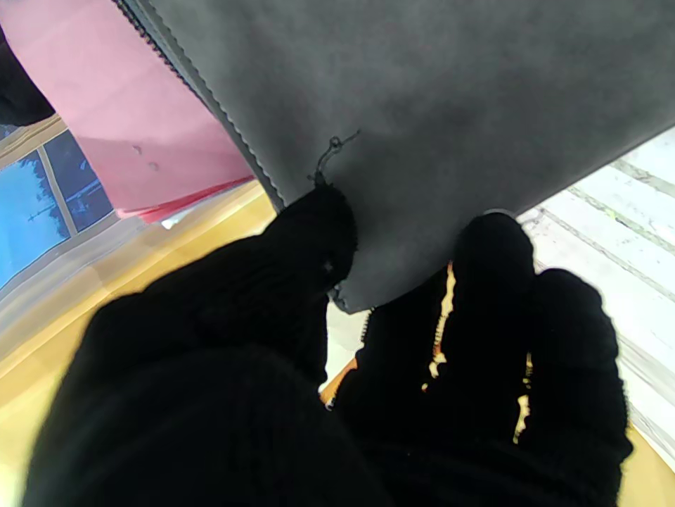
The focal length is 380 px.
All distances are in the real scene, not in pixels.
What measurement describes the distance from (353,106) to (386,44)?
0.021 meters

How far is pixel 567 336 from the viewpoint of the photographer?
10.0 cm

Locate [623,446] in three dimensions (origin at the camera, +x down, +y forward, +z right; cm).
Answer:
(5.1, 9.9, 7.5)

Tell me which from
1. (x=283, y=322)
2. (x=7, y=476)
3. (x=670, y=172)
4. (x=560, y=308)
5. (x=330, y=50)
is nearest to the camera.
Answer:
(x=283, y=322)

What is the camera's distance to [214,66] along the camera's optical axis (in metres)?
0.124

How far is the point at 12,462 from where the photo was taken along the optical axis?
0.534 m

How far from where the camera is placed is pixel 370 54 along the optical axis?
12.2cm

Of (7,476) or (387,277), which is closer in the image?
(387,277)

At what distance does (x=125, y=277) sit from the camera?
0.554m

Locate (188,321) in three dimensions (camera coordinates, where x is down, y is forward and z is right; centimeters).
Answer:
(1.2, 6.6, -2.6)

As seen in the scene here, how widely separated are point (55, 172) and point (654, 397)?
88.8 cm

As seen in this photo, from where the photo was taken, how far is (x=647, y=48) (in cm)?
11.2

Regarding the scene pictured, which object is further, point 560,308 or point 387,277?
point 387,277

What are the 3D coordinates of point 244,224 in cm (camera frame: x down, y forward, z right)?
(-4.3, 56.2, -13.6)

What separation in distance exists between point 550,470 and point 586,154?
3.73 inches

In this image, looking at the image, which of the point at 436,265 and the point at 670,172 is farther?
the point at 670,172

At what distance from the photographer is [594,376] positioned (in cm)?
10.1

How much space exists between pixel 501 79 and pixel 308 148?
6.5cm

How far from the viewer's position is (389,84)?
4.87 inches

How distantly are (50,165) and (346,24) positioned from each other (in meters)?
0.749

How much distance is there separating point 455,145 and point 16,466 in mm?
723

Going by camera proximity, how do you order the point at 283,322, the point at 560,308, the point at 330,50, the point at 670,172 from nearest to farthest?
the point at 283,322
the point at 560,308
the point at 330,50
the point at 670,172

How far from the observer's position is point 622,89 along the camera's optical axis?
117 millimetres
